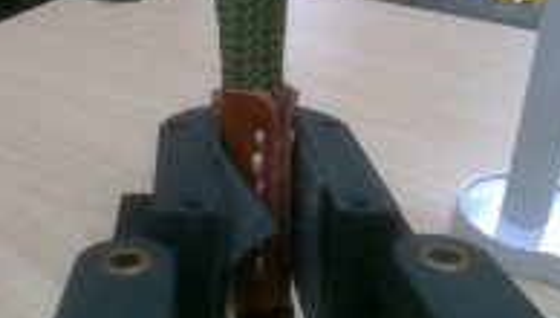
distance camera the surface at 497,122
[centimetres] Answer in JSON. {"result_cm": 39.5}
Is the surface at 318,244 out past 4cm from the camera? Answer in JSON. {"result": true}
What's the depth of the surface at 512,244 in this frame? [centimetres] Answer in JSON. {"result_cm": 28.9}
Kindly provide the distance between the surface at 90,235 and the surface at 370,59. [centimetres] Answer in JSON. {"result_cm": 25.0}
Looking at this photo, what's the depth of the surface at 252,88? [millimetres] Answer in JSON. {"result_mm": 84}
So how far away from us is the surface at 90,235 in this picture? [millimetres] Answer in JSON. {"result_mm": 308}
